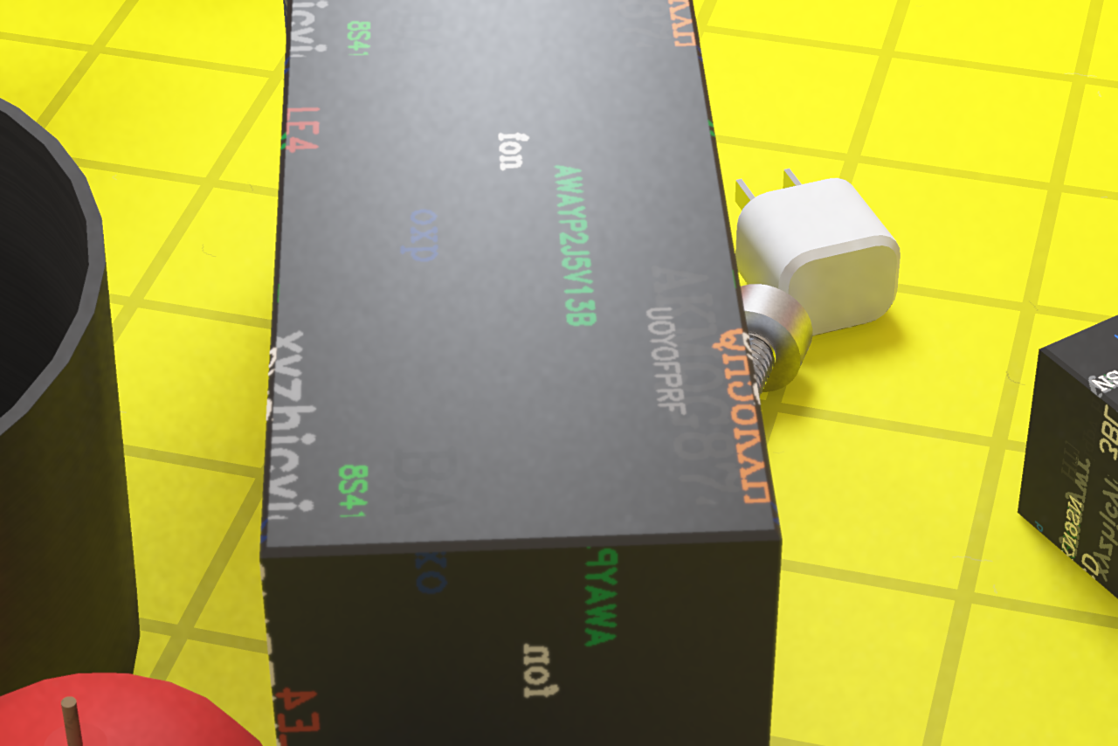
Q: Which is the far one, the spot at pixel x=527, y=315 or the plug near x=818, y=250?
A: the plug near x=818, y=250
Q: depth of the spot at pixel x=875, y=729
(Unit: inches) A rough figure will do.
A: 22 inches
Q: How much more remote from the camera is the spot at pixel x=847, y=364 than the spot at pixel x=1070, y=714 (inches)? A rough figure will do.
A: 3 inches
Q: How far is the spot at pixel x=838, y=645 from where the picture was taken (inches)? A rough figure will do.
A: 23 inches
